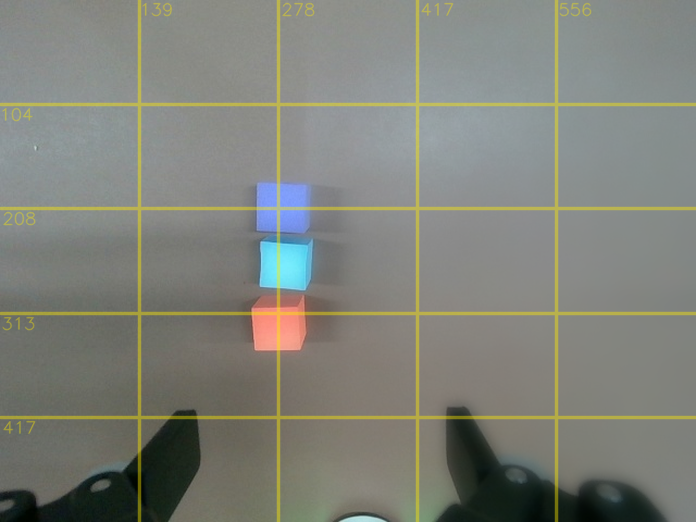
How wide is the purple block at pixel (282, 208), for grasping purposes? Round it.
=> Approximately 0.07 metres.
